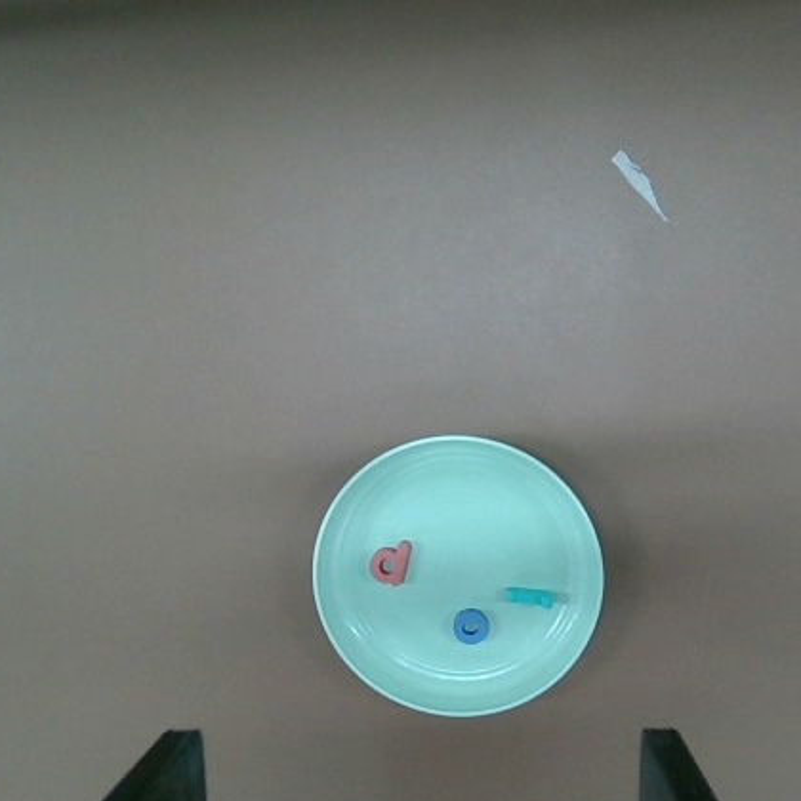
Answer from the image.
### Hey, how wide's the green plate seen at column 489, row 519?
[a] 19.6 centimeters [b] 10.9 centimeters
[a]

